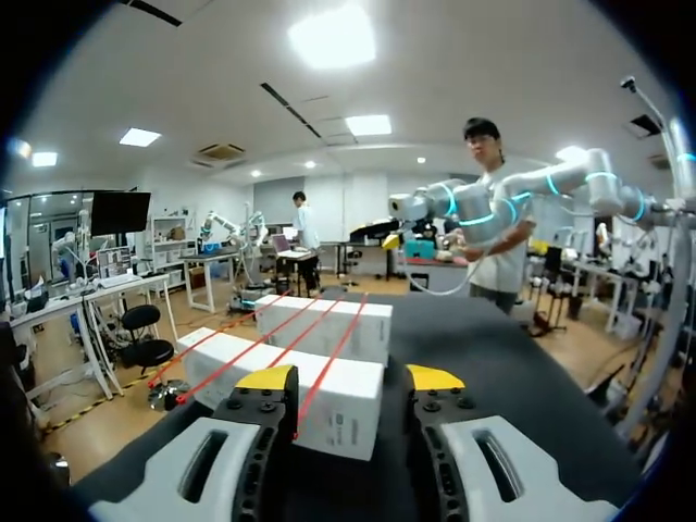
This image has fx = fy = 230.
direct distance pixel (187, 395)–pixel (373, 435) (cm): 19
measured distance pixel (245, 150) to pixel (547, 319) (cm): 537
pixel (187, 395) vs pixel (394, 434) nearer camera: pixel (187, 395)
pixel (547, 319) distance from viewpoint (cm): 199
